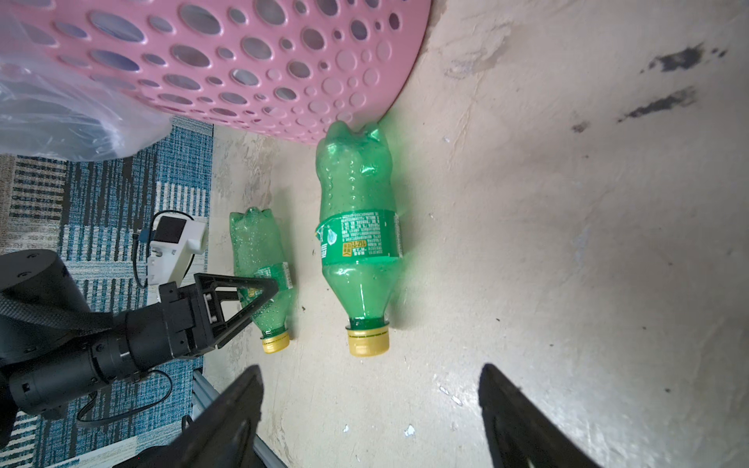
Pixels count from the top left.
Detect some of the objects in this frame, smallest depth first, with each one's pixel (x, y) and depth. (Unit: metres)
- pink plastic basket: [289, 70], 0.164 m
- green plastic bottle: [358, 232], 0.177 m
- green plastic bottle: [255, 236], 0.319 m
- blue patterned rug: [89, 213], 0.547 m

